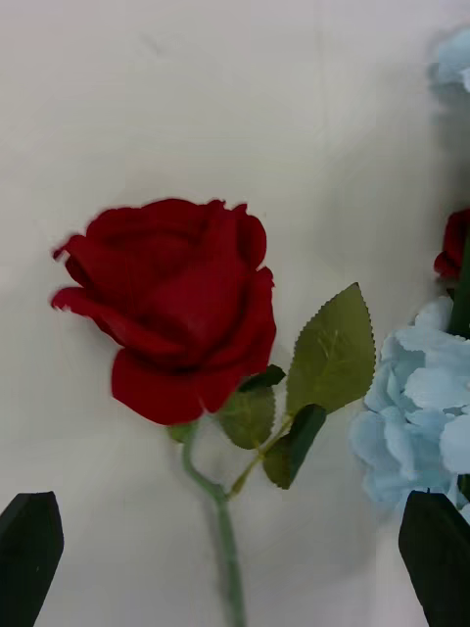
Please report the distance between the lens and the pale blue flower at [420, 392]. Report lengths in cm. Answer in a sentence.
Relative to the camera, the pale blue flower at [420, 392] sits at a depth of 18.3 cm.
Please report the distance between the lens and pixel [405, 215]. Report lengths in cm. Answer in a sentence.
Relative to the camera, pixel [405, 215] sits at a depth of 23.7 cm.
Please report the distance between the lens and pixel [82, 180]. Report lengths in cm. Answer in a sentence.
Relative to the camera, pixel [82, 180] sits at a depth of 17.1 cm.
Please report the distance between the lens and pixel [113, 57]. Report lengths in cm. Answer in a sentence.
Relative to the camera, pixel [113, 57] sits at a depth of 17.4 cm.
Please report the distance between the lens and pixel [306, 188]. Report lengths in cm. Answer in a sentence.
Relative to the camera, pixel [306, 188] sits at a depth of 21.1 cm.
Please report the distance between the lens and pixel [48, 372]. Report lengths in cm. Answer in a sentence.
Relative to the camera, pixel [48, 372] sits at a depth of 17.0 cm.
